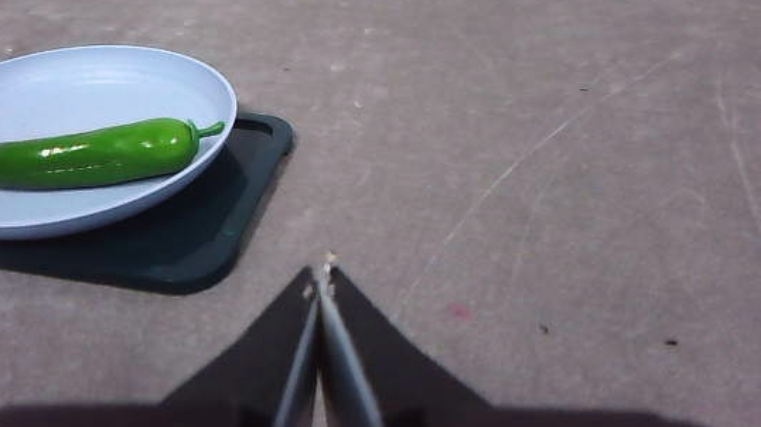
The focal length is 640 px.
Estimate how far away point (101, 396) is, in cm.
25.2
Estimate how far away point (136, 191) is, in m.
0.355
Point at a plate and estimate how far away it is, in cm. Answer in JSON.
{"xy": [70, 78], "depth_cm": 45.1}
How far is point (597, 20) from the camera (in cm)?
58.8
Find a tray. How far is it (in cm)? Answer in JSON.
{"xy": [211, 234], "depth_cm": 33.0}
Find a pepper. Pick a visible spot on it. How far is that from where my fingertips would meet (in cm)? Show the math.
Where the fingertips would meet: pixel (324, 313), depth ≈ 12.3 cm
Pepper: pixel (70, 153), depth ≈ 34.6 cm
Forward = object depth - fingertip depth = 34.6 - 12.3 = 22.3 cm
Right of the fingertips ≈ -13.6 cm
Down from the fingertips ≈ -3.4 cm
Distance = sqrt(forward^2 + right^2 + down^2) = sqrt(22.3^2 + (-13.6)^2 + (-3.4)^2) = 26.3 cm
